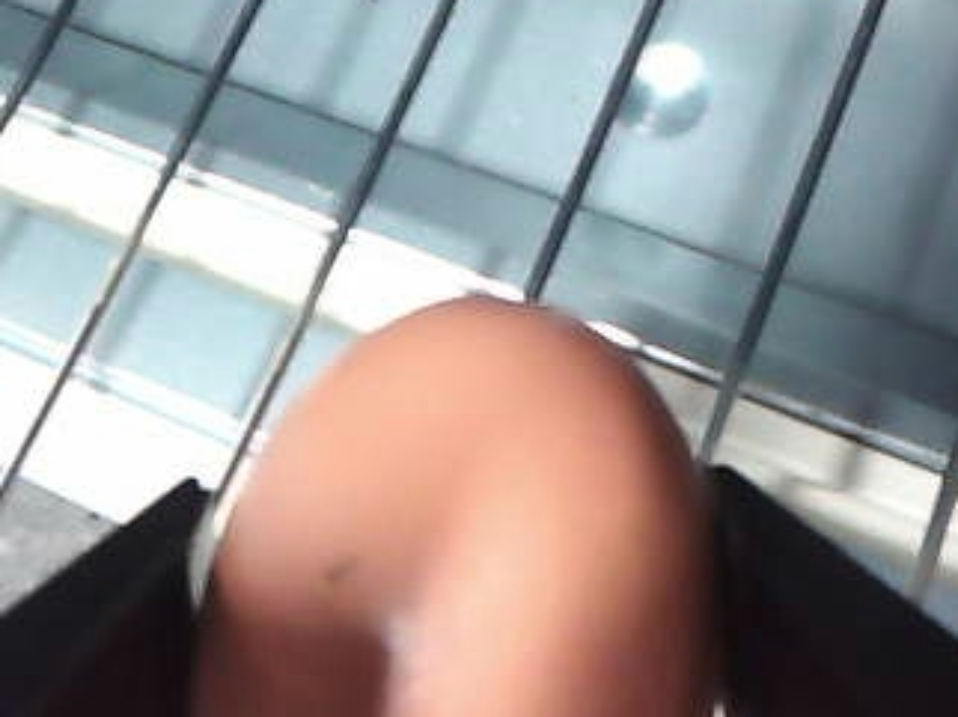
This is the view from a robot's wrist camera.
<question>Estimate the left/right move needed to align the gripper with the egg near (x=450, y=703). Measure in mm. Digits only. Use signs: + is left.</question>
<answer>1</answer>
